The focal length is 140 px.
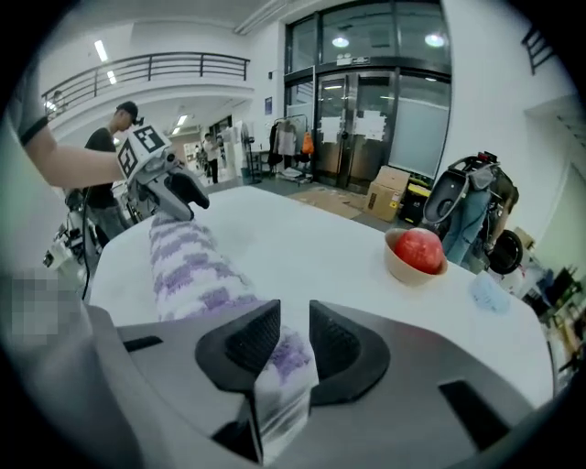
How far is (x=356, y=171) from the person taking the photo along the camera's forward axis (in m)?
3.873

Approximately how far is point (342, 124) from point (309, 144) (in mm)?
1232

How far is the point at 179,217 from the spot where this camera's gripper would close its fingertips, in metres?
0.244

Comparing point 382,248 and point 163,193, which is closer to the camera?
point 163,193

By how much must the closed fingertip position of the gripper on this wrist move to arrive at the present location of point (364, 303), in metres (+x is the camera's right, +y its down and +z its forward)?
(0.124, 0.061, 0.086)

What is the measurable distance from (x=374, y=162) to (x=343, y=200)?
4.945 feet

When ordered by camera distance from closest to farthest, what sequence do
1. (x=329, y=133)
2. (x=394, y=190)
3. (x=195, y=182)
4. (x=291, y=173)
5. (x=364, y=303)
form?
1. (x=364, y=303)
2. (x=195, y=182)
3. (x=394, y=190)
4. (x=329, y=133)
5. (x=291, y=173)

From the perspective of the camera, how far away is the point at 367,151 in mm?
3352

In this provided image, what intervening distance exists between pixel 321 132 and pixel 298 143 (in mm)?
1010

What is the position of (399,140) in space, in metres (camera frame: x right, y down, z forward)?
(2.760, -2.323, 2.626)

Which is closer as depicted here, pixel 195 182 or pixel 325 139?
pixel 195 182

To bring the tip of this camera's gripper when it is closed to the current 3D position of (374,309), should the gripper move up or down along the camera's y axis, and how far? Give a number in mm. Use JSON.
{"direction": "down", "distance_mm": 67}

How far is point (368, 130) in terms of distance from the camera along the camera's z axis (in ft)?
10.033

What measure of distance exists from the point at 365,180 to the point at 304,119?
3029 mm

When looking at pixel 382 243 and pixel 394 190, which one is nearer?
pixel 382 243

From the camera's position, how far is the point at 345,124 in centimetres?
341.8

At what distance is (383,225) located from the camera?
7.679ft

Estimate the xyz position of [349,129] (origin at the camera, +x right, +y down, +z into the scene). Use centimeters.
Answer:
(173.7, -304.6, 342.2)

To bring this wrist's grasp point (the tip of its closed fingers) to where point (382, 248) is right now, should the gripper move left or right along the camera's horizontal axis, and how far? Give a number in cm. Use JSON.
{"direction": "right", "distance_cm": 22.2}

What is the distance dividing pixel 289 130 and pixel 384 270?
18.280ft

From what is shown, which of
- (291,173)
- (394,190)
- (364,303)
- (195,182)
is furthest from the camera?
(291,173)

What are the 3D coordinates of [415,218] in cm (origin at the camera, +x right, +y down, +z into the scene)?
(259.8, -28.6, 234.3)

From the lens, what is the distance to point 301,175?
17.012ft

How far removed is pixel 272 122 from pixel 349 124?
3.228 metres

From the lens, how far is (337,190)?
4.074 m

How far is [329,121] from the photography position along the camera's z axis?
3.734 metres

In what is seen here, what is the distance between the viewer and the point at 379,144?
301.8 cm
